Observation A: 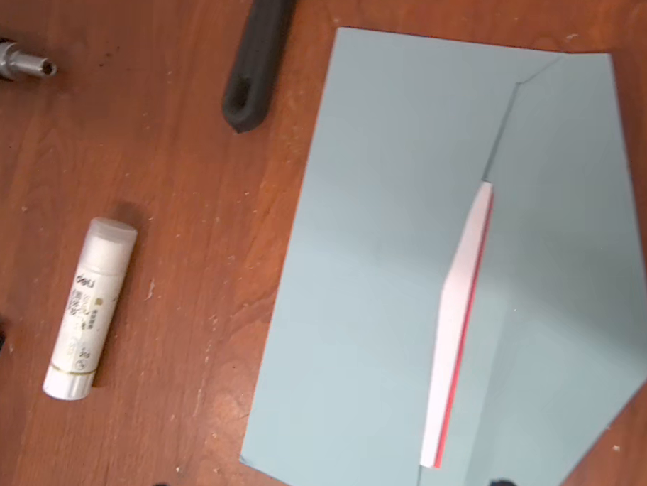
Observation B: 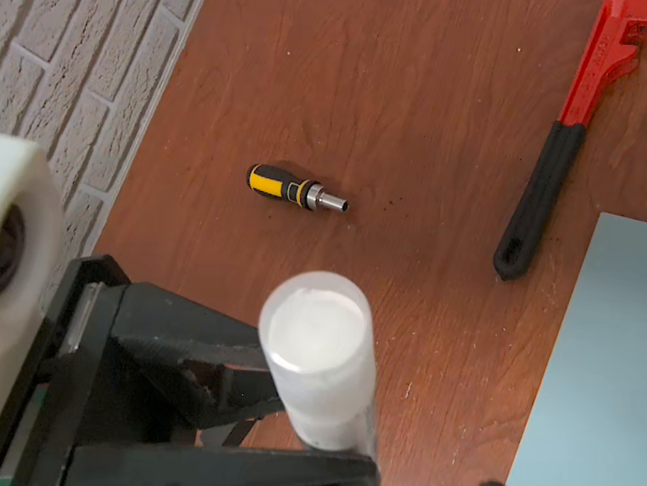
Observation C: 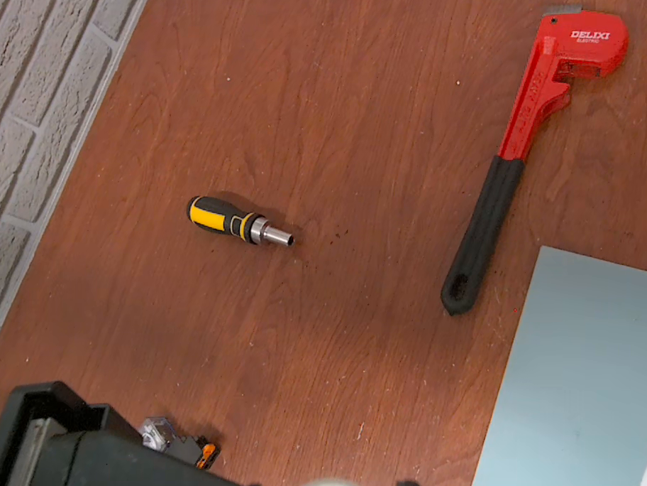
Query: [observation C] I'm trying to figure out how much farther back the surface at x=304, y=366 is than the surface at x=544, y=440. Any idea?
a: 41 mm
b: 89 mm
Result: b: 89 mm
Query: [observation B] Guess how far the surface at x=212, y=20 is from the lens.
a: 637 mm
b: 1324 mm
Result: a: 637 mm
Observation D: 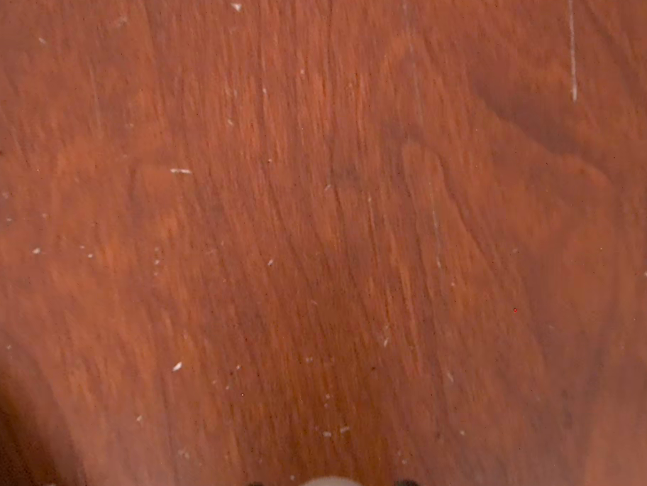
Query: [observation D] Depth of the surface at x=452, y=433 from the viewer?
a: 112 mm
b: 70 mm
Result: a: 112 mm
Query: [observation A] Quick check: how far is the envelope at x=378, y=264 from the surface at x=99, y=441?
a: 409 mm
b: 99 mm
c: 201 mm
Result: c: 201 mm
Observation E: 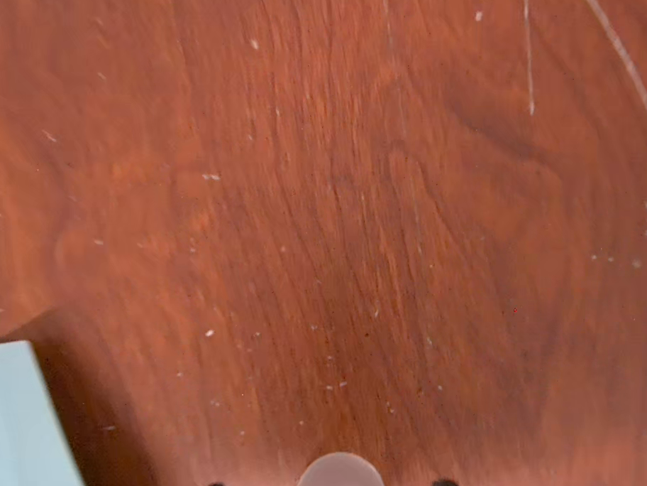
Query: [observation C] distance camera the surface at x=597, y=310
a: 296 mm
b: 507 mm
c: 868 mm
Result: a: 296 mm
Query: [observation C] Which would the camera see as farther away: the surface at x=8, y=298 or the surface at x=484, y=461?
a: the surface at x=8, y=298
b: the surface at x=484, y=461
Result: a: the surface at x=8, y=298
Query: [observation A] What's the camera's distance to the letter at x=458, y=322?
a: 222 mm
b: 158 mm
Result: a: 222 mm
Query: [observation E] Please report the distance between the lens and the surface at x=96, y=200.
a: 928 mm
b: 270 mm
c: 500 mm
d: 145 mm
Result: d: 145 mm
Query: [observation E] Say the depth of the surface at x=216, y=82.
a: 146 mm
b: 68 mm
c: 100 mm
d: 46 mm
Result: a: 146 mm
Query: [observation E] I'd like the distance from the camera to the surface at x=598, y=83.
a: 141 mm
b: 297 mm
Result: a: 141 mm
